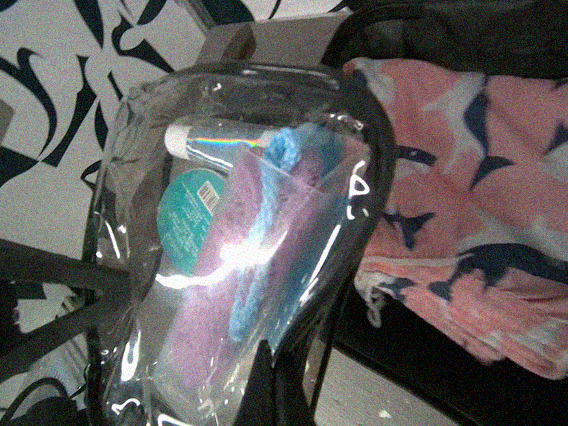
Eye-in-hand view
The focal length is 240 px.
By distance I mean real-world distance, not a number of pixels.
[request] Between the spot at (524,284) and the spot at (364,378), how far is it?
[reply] 17.9 centimeters
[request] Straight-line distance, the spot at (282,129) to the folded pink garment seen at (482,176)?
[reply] 23.1 centimeters
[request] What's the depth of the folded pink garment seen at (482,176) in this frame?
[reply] 22.9 centimeters
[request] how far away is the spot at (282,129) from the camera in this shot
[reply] 9.0 centimeters
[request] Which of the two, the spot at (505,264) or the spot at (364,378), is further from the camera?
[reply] the spot at (364,378)
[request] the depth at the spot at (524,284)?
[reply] 19.9 centimeters
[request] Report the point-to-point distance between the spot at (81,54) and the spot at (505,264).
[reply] 71.6 centimeters
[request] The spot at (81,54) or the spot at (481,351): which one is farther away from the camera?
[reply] the spot at (81,54)
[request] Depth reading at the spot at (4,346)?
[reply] 11.2 centimeters
